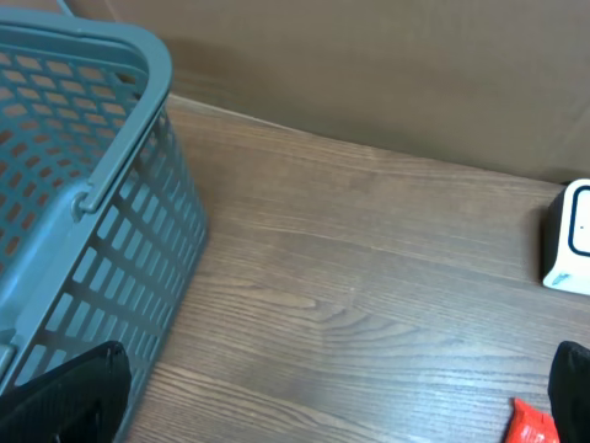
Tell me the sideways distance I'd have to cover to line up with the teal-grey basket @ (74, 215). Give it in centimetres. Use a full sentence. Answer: To line the gripper up with the teal-grey basket @ (74, 215), it needs to move 18.1 cm to the left.
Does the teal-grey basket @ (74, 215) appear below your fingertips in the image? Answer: No.
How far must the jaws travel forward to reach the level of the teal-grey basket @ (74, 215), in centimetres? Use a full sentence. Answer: Measured along the approach axis, the fingertips are short of the teal-grey basket @ (74, 215) by 17.9 cm.
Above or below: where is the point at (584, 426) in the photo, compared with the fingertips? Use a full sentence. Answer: In the photo, the point at (584, 426) is below the fingertips.
